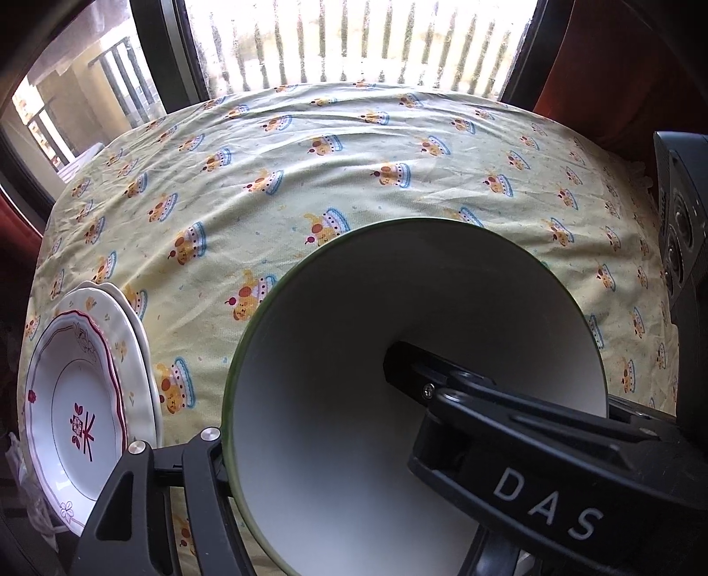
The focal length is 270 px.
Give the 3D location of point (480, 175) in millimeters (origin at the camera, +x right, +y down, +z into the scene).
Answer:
(130, -141, 240)

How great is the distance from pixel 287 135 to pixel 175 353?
245 mm

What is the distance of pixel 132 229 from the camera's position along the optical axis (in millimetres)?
201

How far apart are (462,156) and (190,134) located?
342mm

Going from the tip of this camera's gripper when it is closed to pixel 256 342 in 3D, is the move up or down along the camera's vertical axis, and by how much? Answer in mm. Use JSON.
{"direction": "up", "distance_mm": 26}

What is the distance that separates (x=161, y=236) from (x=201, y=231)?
5.2cm

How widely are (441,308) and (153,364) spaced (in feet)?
0.644

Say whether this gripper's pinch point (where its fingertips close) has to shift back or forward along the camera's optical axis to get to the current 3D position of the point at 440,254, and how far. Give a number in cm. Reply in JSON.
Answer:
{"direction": "back", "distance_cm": 3.3}

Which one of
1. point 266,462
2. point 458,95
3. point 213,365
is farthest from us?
point 458,95

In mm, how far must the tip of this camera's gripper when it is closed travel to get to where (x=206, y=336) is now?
113

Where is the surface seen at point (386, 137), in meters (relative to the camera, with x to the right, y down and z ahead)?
(0.032, -0.187, 0.251)

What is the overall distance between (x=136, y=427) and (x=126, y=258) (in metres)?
0.171

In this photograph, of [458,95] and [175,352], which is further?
[458,95]

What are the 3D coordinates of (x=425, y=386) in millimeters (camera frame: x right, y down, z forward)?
(23, 26, 89)

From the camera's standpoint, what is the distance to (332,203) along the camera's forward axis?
8.37 inches

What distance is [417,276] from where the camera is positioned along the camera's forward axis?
10.3cm

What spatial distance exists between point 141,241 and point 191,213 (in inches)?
2.38

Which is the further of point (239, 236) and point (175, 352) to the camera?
point (239, 236)

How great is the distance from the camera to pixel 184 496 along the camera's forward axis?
0.126 m

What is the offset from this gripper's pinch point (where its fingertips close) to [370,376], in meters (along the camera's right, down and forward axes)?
(0.006, -0.006, -0.017)

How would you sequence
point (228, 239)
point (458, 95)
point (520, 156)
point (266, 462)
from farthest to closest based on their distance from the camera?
point (458, 95), point (520, 156), point (228, 239), point (266, 462)

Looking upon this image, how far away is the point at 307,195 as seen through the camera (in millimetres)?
215

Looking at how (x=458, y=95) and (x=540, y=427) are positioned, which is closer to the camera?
(x=540, y=427)

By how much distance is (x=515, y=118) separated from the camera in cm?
30.9

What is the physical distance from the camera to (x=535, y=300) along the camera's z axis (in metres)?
0.094

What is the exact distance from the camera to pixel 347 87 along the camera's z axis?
29.7 cm

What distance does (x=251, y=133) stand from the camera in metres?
0.251
